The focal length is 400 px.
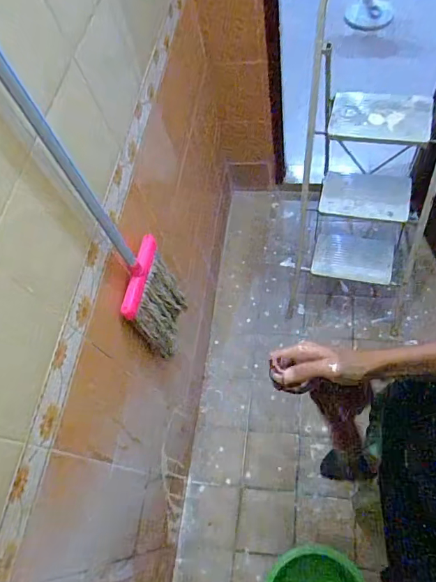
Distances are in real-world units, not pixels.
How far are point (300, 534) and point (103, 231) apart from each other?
3.638ft

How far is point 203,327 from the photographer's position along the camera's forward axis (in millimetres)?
1659

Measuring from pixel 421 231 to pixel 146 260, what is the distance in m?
1.05

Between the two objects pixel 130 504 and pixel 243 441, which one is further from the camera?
pixel 243 441

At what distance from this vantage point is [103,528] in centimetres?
102.8

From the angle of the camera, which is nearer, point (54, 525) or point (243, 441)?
point (54, 525)

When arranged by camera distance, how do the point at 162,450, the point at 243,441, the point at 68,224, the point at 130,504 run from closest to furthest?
the point at 68,224 → the point at 130,504 → the point at 162,450 → the point at 243,441

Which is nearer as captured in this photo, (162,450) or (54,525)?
(54,525)

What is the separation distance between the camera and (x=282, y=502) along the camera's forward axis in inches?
53.26

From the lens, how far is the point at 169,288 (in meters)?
1.07

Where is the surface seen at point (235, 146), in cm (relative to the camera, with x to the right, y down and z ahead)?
(8.2, -63.1, 179.4)

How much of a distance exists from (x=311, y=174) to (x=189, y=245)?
0.68m

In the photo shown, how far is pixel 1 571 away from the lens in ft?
1.88

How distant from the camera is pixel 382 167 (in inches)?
62.93

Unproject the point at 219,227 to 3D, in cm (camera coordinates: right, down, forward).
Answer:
(1.3, -32.1, 206.0)

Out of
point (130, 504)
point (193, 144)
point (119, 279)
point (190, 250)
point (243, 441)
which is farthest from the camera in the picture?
point (190, 250)

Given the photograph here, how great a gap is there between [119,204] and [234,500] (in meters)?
1.06

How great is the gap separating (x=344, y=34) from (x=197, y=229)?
155.6 cm

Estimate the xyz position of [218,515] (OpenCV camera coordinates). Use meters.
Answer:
(0.004, 0.767, 1.351)

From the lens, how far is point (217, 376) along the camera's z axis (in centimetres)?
157.2

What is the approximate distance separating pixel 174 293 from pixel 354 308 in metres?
0.86

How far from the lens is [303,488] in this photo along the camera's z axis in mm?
1331

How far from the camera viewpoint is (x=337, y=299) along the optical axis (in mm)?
1648
